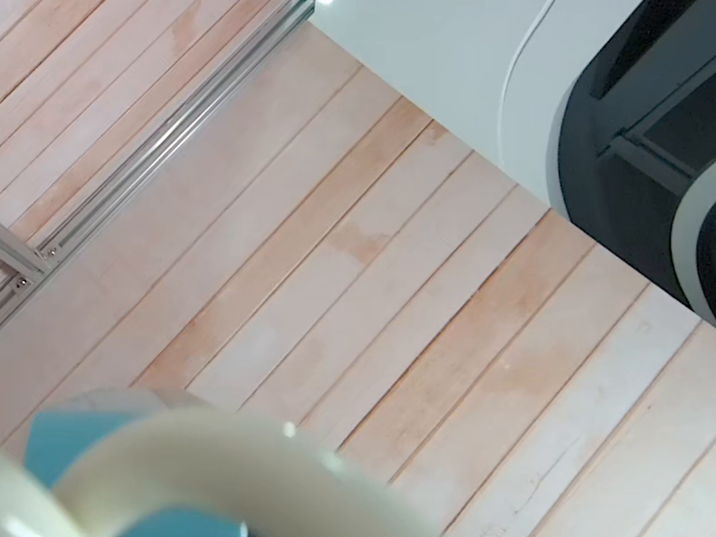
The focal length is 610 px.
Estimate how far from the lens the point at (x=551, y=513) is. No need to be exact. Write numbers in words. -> eighty-six centimetres
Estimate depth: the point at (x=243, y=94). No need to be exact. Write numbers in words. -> ninety-one centimetres
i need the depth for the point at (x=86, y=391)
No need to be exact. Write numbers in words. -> seventy-nine centimetres
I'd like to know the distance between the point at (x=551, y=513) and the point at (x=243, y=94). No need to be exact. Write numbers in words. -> sixty-three centimetres
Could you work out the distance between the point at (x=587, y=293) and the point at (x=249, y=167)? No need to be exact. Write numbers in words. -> forty-five centimetres
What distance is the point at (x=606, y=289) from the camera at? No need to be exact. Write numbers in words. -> ninety-two centimetres
